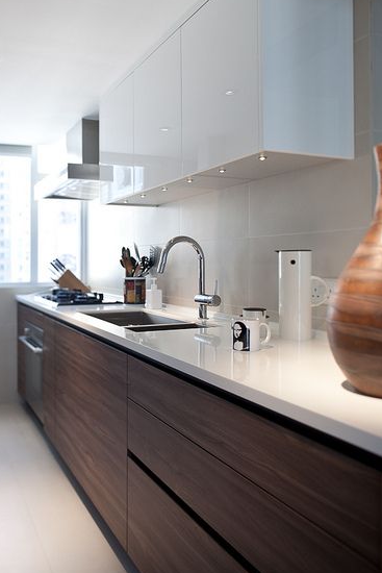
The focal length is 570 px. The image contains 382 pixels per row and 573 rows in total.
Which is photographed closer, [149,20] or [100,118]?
[149,20]

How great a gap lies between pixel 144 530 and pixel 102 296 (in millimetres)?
2085

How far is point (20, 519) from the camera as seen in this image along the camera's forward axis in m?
2.58

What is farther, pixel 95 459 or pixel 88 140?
pixel 88 140

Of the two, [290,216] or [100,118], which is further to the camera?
[100,118]

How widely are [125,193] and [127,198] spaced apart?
0.29 ft

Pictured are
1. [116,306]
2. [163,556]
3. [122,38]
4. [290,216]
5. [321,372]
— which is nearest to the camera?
[321,372]

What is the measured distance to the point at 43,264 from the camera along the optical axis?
5.12m

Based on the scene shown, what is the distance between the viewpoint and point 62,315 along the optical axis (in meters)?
2.91

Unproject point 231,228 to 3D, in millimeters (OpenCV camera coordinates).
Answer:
(193, -274, 2710)

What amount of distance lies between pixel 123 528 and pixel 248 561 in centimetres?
92

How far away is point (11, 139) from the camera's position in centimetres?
475

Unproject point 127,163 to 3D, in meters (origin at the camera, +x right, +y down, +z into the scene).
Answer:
(-0.34, -0.66, 3.04)

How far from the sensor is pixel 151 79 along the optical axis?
2675mm

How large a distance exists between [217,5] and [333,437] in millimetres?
1670

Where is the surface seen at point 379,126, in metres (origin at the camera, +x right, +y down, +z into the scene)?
(0.63, -0.53, 1.89)

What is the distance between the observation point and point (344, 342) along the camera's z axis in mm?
1103

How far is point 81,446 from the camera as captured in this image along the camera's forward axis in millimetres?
2620

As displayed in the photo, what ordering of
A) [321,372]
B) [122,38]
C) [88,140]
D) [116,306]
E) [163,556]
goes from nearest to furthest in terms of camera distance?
1. [321,372]
2. [163,556]
3. [122,38]
4. [116,306]
5. [88,140]

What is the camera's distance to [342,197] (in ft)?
6.53

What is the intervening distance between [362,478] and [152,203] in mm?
2743

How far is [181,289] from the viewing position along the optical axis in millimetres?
3276

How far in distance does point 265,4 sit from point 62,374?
2020 mm
